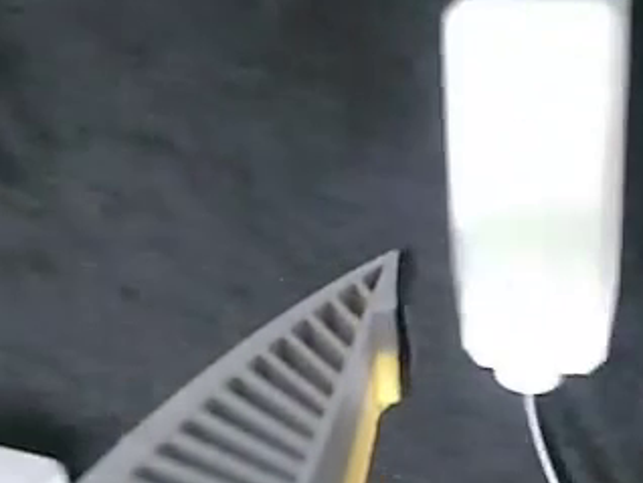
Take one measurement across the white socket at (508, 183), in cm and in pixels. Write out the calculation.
Real size ≈ 2.2 cm
Opposite edges: (447, 183), (623, 183)
Size in the image = 623 - 447 = 176 px
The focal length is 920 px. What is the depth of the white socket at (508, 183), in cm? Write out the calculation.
Depth = focal length · real size / size in the image = 920 · 2.2 / 176 = 11.5 cm
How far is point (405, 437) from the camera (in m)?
0.160
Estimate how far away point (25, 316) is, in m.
0.177
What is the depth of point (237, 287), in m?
0.163
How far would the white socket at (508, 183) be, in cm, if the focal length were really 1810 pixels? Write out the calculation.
Depth = focal length · real size / size in the image = 1810 · 2.2 / 176 = 22.6 cm
